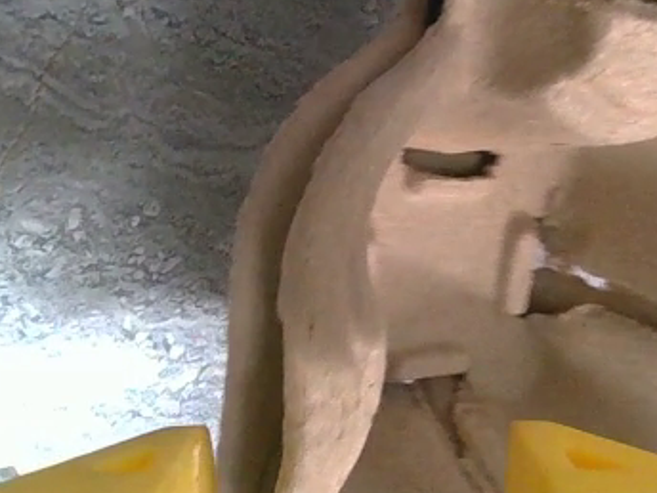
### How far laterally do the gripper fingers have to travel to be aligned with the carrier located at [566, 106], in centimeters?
right by 2.6 cm

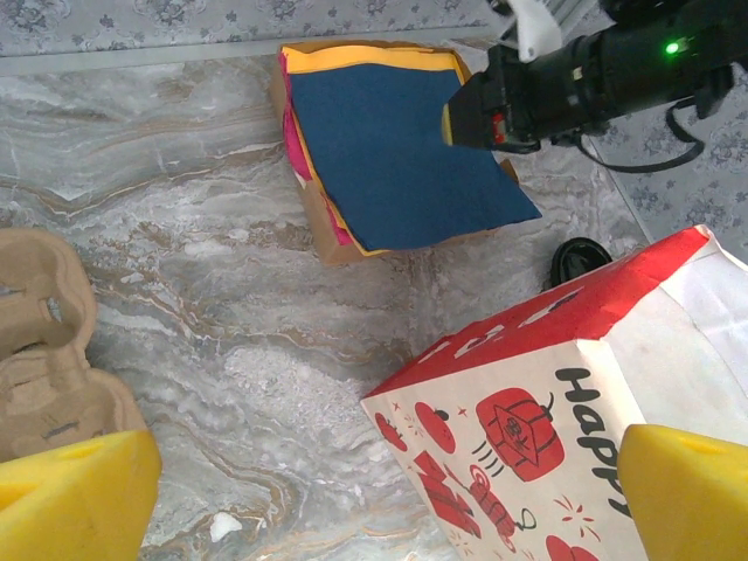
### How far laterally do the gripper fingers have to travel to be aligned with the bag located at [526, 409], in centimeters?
right by 6.4 cm

